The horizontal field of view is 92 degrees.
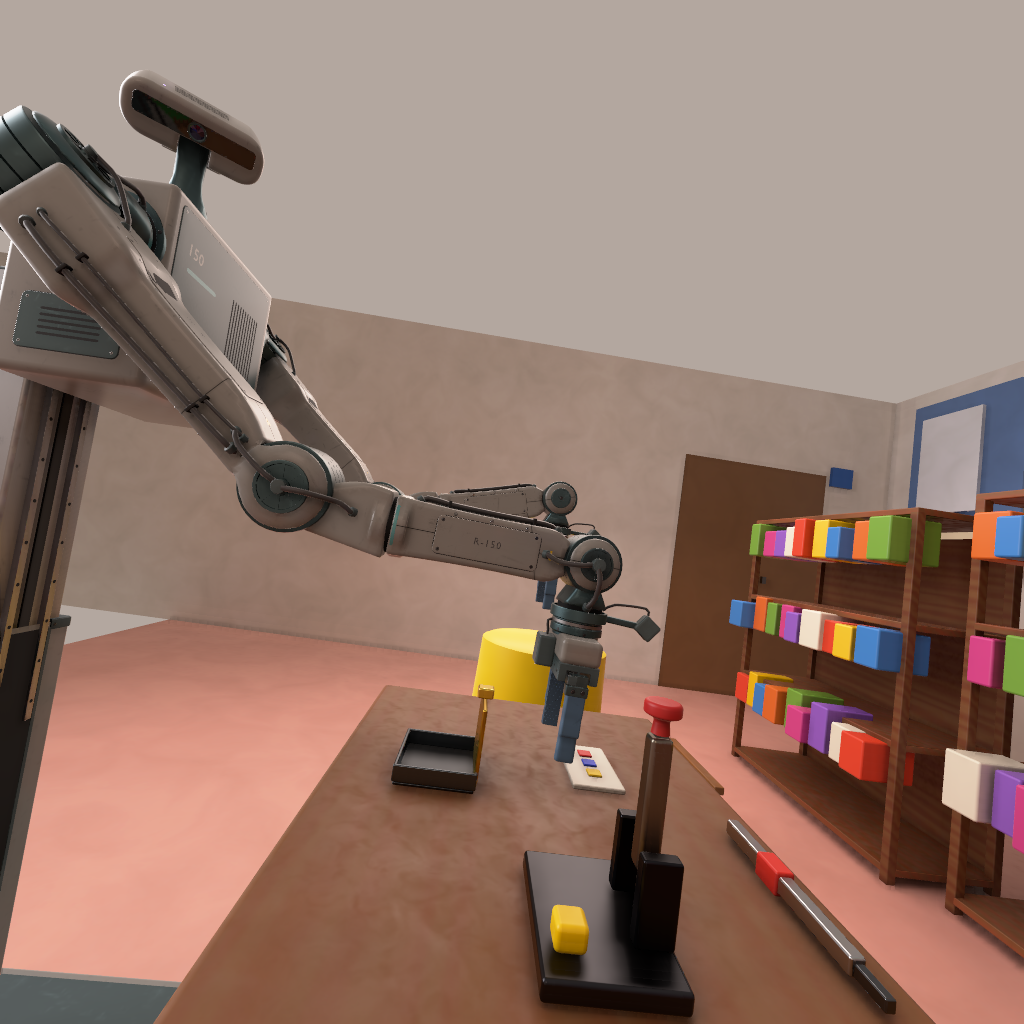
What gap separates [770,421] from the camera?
511.3 centimetres

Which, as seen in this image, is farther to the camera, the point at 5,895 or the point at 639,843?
the point at 5,895

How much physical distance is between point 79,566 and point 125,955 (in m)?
4.64

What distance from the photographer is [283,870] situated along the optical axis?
1.529ft

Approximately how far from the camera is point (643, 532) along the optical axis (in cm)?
495.4

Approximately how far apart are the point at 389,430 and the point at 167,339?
14.722 ft

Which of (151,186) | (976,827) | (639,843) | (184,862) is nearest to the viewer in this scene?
(639,843)

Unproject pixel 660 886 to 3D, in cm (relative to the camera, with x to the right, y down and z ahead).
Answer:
(12.5, 31.6, 41.3)

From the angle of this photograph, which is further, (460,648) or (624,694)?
(460,648)

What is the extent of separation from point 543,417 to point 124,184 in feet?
14.76

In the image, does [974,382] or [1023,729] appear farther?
[974,382]

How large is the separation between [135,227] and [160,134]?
23.1 cm

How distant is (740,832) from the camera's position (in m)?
0.62

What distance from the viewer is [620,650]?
4863 mm

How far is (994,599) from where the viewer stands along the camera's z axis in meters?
2.21

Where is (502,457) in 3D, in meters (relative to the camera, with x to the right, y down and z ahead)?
(-0.095, -0.548, 4.916)

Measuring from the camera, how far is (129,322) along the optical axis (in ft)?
1.64

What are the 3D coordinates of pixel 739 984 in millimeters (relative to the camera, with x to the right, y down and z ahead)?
(192, 398, 412)

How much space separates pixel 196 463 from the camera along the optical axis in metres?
4.73

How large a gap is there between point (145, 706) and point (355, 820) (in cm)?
284.8

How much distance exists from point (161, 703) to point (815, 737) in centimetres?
345.1

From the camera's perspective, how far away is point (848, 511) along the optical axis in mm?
5101

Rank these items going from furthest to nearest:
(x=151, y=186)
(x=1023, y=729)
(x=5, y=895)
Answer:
1. (x=1023, y=729)
2. (x=5, y=895)
3. (x=151, y=186)
